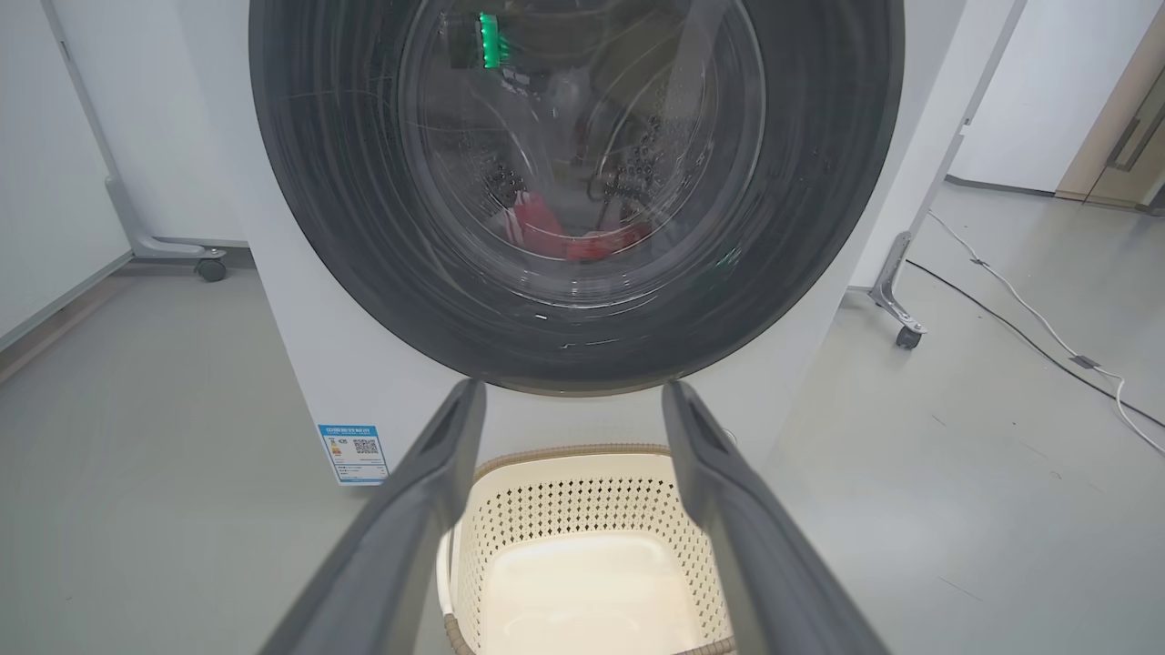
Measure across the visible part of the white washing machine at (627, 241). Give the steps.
Real size ≈ 54.8 cm
Edge pixels: (249, 241), (863, 241)
Size in pixels = 863 − 249 = 614 px
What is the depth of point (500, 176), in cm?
43.6
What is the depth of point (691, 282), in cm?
40.1
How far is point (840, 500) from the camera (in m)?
0.630
